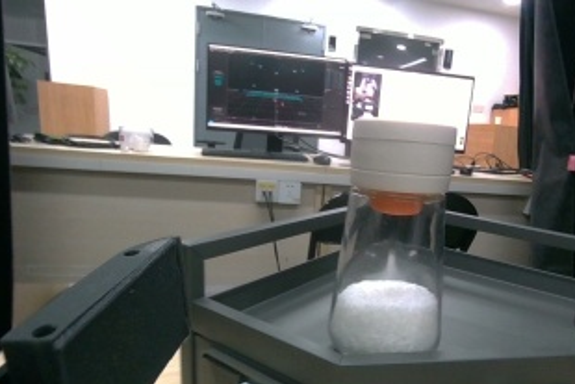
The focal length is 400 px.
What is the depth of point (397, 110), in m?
1.894
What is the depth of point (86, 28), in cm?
378.1
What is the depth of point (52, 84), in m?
3.510
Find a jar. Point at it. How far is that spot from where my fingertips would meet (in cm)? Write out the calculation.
Where the fingertips would meet: at (375, 249), depth ≈ 11.4 cm
Jar: at (386, 314), depth ≈ 20.4 cm
Forward = object depth - fingertip depth = 20.4 - 11.4 = 9.0 cm
Right of the fingertips ≈ 1.3 cm
Down from the fingertips ≈ 3.9 cm
Total distance = √(forward² + right² + down²) = √(9.0² + 1.3² + 3.9²) = 9.9 cm
